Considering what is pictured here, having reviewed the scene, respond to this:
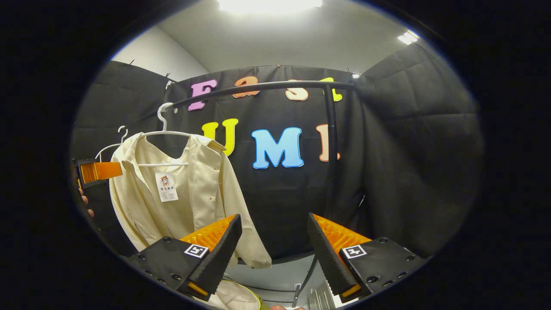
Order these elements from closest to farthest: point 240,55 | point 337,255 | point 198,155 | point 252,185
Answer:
point 337,255 → point 198,155 → point 252,185 → point 240,55

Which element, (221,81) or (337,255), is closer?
(337,255)

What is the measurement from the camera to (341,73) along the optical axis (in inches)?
37.78

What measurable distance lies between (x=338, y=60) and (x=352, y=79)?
4.577 ft

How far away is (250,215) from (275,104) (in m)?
0.947

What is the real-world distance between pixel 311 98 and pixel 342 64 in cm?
182.7

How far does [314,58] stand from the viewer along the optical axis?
1.722 metres

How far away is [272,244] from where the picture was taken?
94.5 cm

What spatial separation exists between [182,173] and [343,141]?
1.025m

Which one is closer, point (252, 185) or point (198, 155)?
point (198, 155)

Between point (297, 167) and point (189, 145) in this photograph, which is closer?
point (189, 145)

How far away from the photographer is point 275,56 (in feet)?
5.652

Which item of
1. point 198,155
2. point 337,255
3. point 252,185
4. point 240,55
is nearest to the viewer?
point 337,255

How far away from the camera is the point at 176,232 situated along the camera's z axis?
29.2cm

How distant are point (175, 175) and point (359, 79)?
1355 mm

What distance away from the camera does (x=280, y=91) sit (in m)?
0.974

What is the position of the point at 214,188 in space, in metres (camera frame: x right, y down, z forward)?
(-0.174, 0.094, 0.347)

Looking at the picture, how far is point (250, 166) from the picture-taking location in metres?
0.929

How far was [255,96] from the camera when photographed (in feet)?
3.155

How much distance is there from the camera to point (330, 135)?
0.775 ft

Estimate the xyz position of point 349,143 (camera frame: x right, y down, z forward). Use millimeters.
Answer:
(555, -132, 952)

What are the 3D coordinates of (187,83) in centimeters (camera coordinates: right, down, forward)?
(-85.1, -80.9, 92.9)

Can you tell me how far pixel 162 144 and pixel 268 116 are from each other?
92.7 centimetres
